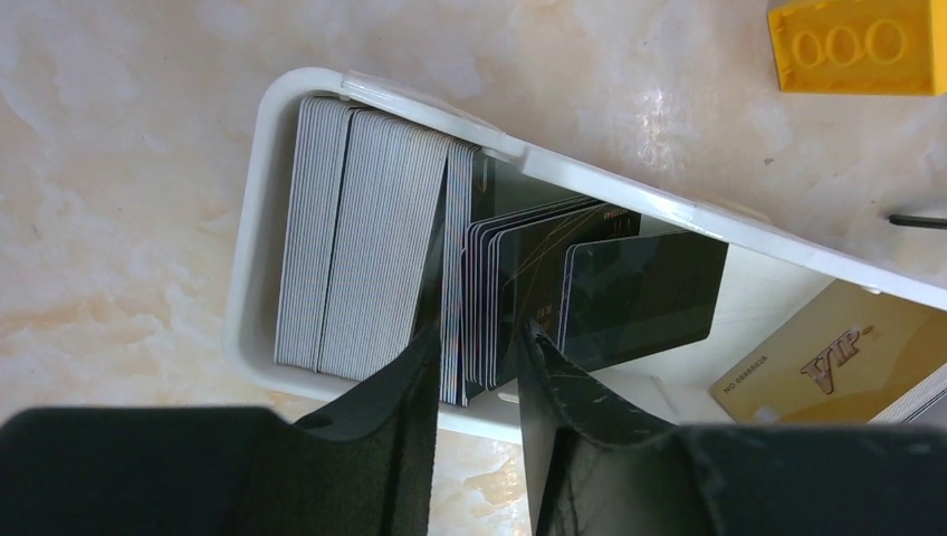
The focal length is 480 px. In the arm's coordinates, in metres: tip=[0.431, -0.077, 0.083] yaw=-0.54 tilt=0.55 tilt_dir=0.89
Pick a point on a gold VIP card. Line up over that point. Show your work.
Gold VIP card: pixel (859, 345)
Where the gripper would land: (480, 326)
Gap right in the image ≈ 0.159 m
Gap up in the image ≈ -0.028 m
Image right, in the arm's axes = (cos(yaw), sin(yaw)) = (cos(-0.54), sin(-0.54)) = (0.858, -0.514)
Image up, in the arm's axes = (-sin(yaw), cos(yaw)) = (0.514, 0.858)
Move = gap right × image right + gap up × image up = 0.159 × (0.858, -0.514) + (-0.028) × (0.514, 0.858) = (0.122, -0.106) m
Goal = tip + move = (0.431, -0.077) + (0.122, -0.106) = (0.553, -0.183) m
Length of the move = √(0.122² + (-0.106)²) = 0.162 m
Lined up to begin with (within 0.02 m)? 0.162 ≥ 0.02, so no
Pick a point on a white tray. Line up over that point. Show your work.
White tray: pixel (757, 312)
Where the gripper would land: (480, 326)
Gap right in the image ≈ 0.134 m
Gap up in the image ≈ -0.026 m, ignoring height (the point only appears above the landing spot because of the viewpoint)
Image right, in the arm's axes = (cos(yaw), sin(yaw)) = (cos(-0.54), sin(-0.54)) = (0.858, -0.514)
Image up, in the arm's axes = (-sin(yaw), cos(yaw)) = (0.514, 0.858)
Move = gap right × image right + gap up × image up = 0.134 × (0.858, -0.514) + (-0.026) × (0.514, 0.858) = (0.102, -0.091) m
Goal = tip + move = (0.431, -0.077) + (0.102, -0.091) = (0.533, -0.168) m
Length of the move = √(0.102² + (-0.091)²) = 0.137 m
Lined up to begin with (within 0.02 m)? 0.137 ≥ 0.02, so no
